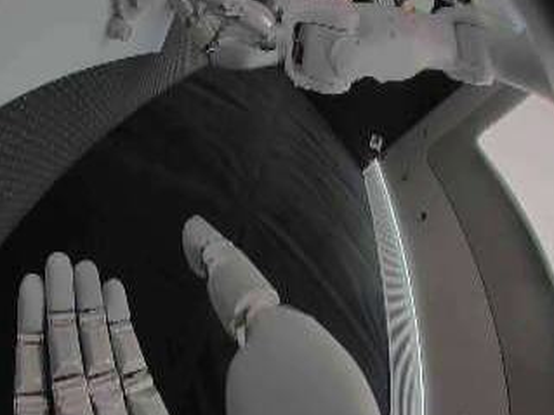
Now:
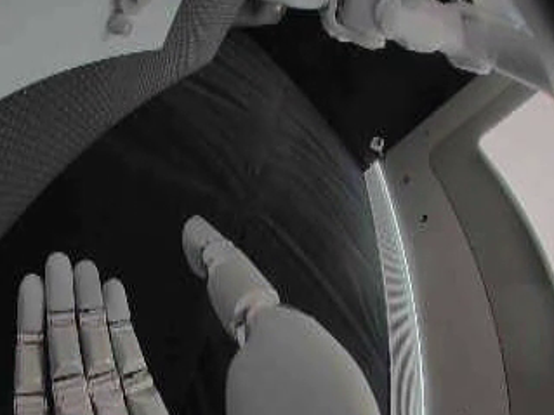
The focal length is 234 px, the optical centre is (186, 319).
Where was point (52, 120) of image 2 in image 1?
[53, 125]
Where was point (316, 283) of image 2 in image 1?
[316, 283]
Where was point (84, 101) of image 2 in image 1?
[84, 105]
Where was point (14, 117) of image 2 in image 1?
[16, 123]
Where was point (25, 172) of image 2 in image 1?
[26, 177]
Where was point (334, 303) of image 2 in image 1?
[333, 302]
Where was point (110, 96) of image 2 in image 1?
[110, 99]
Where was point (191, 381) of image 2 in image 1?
[192, 381]
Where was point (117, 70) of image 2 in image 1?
[117, 74]
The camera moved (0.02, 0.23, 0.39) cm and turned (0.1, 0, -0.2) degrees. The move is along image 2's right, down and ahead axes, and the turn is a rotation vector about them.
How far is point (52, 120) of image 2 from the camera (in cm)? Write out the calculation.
In image 1: (53, 125)
Lens distortion: too large to triangulate
Depth by eye ≈ 19.0 cm
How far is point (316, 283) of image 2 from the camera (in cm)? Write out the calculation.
In image 1: (316, 283)
Lens distortion: too large to triangulate
Depth by eye ≈ 100.1 cm
